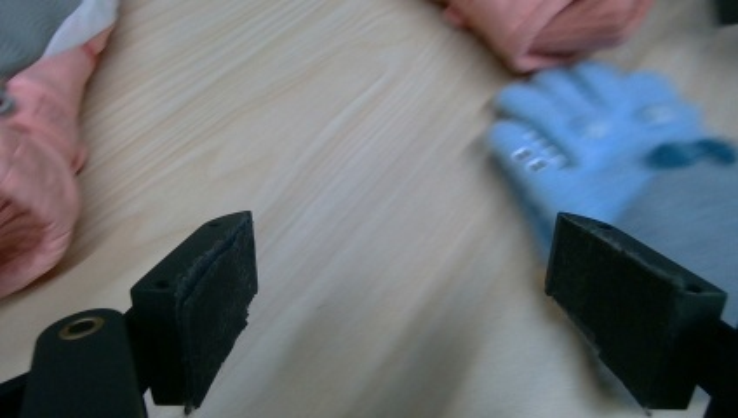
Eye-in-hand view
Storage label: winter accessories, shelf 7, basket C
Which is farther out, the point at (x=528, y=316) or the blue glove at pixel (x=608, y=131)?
the blue glove at pixel (x=608, y=131)

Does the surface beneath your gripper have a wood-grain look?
Yes, the surface has a pale wood-grain look.

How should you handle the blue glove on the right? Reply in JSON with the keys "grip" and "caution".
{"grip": "pinch a fold of the soft fabric gently between both jaws", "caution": "lift slowly so it does not slip or snag"}

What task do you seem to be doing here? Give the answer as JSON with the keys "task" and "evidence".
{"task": "probably picking up or tidying soft fabric items on a table", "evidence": "the open gripper is above a wooden surface with cloth items around it"}

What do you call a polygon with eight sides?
An octagon

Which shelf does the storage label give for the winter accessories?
Shelf 7

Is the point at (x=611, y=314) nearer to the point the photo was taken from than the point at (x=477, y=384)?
yep

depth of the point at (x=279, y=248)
140 millimeters

